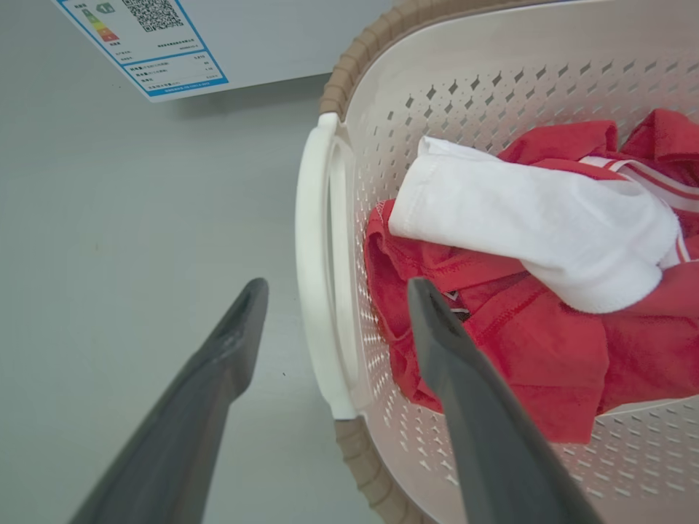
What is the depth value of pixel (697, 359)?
Roughly 18.9 cm.
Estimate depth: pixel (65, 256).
Roughly 31.8 cm.
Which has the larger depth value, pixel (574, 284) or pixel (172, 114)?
Pixel (172, 114).
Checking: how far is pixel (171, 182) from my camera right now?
Roughly 32.6 cm.
